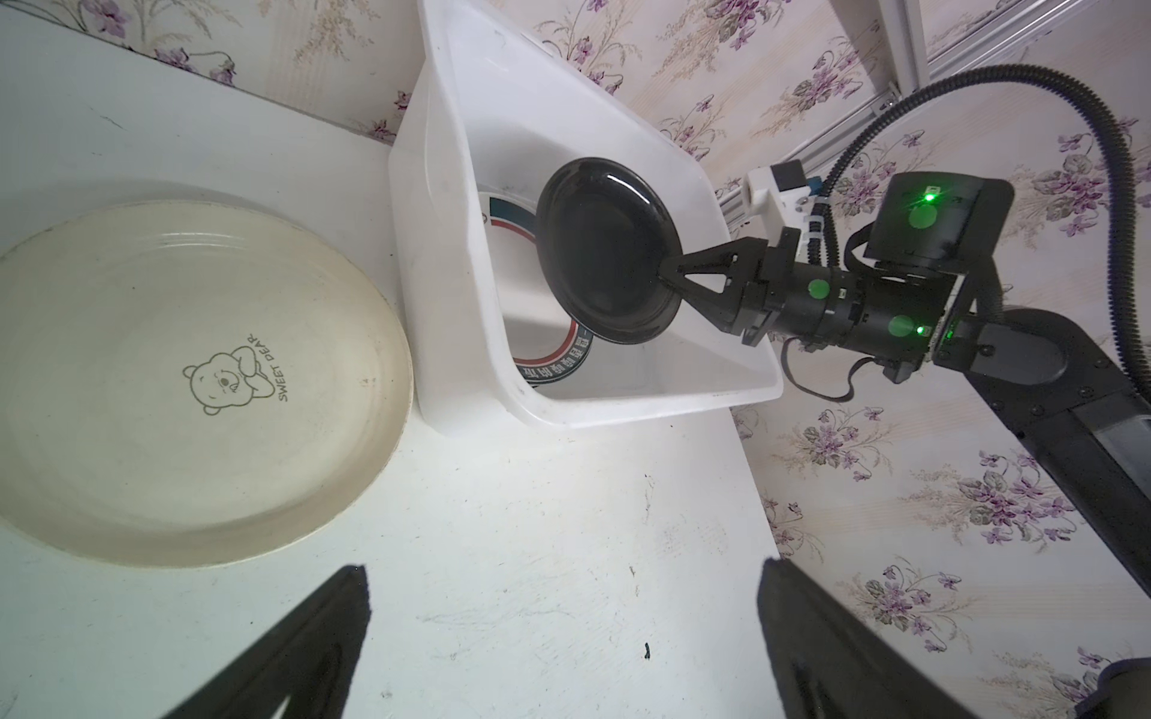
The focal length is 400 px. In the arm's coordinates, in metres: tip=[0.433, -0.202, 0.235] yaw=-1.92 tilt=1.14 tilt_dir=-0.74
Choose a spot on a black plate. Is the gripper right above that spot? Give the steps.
Black plate: pixel (605, 228)
Going straight down, the gripper lands at: (324, 604)
Error right in the image ≈ 0.124 m
Error up in the image ≈ 0.268 m
Image right, in the arm's axes = (cos(yaw), sin(yaw)) = (cos(-1.92), sin(-1.92)) = (-0.342, -0.940)
Image up, in the arm's axes = (-sin(yaw), cos(yaw)) = (0.940, -0.342)
Move = error right · image right + error up · image up = 0.124 · (-0.342, -0.940) + 0.268 · (0.940, -0.342) = (0.210, -0.208) m
Goal = tip + move = (0.433, -0.202) + (0.210, -0.208) = (0.643, -0.410) m
Distance to move = √(0.210² + (-0.208)²) = 0.296 m
Lined up (within 0.02 m)? 0.296 ≥ 0.02, so no
